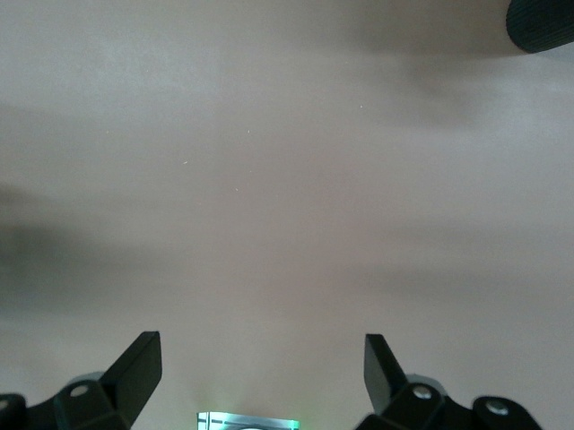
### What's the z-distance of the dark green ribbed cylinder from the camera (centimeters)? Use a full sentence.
The z-distance from the camera to the dark green ribbed cylinder is 42.7 cm.

